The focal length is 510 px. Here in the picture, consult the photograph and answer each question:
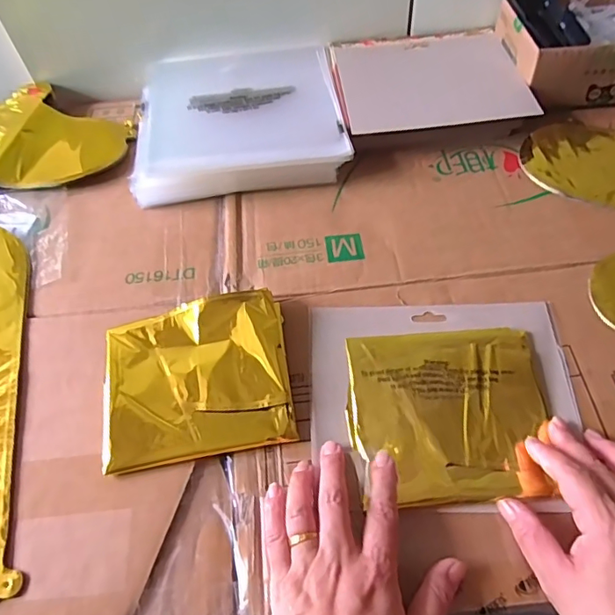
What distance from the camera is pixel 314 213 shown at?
51.4cm

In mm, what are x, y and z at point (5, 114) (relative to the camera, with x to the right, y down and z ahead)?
(-366, -234, 624)

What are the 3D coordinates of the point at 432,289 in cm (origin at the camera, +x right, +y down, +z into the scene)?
(10.9, -1.6, 44.7)

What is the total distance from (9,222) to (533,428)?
20.78 inches

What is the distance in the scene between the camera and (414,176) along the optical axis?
21.05 inches

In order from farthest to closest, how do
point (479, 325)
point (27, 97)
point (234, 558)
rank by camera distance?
point (27, 97)
point (479, 325)
point (234, 558)

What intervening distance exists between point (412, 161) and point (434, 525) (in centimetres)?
36.5

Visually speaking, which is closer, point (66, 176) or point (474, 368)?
point (474, 368)

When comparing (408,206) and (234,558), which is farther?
(408,206)

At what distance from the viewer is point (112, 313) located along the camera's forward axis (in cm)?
46.3

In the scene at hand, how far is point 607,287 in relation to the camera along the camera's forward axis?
434 millimetres

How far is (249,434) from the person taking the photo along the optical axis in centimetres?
38.2

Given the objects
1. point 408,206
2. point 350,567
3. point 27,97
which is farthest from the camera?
point 27,97

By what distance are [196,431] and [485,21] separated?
599 mm

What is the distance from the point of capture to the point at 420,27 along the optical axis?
64.7 cm

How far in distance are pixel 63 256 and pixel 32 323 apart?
79 mm

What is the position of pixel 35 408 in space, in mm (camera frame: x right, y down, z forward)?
(-217, 81, 411)

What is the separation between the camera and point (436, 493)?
0.351 m

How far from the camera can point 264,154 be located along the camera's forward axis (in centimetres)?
51.8

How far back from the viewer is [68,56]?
0.639 meters

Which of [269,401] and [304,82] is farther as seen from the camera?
[304,82]

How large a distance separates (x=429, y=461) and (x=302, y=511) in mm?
98

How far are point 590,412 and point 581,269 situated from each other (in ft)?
0.435
